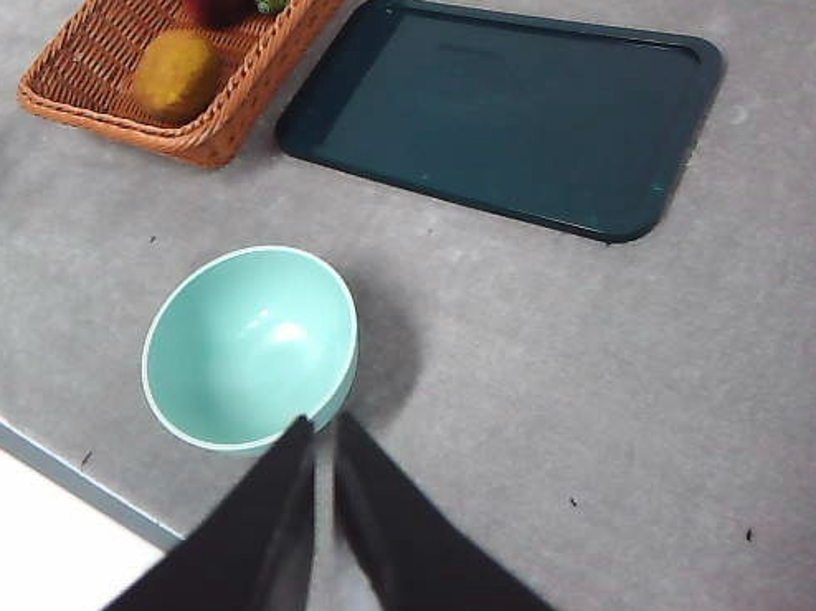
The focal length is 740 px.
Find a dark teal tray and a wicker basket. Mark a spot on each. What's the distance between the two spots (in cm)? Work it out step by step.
Dark teal tray: at (555, 123), depth ≈ 47.7 cm
Wicker basket: at (73, 85), depth ≈ 59.0 cm
Gap across the image ≈ 34.9 cm
Depth gap = 59.0 - 47.7 = 11.3 cm
Total distance = √(gap across the image² + depth gap²) = √(34.9² + 11.3²) = 36.7 cm
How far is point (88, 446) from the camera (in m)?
0.449
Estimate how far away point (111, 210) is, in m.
0.553
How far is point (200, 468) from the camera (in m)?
0.422
